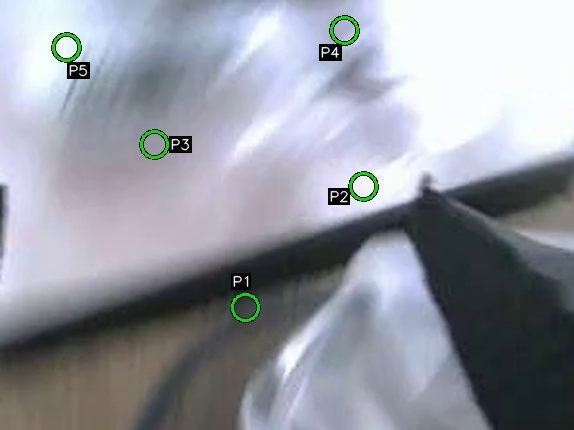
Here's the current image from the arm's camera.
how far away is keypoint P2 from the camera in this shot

Approximately 0.626 metres

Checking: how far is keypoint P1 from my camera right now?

Approximately 0.628 metres

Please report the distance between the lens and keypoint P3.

Approximately 0.386 metres

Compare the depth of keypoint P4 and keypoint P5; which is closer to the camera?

Keypoint P5

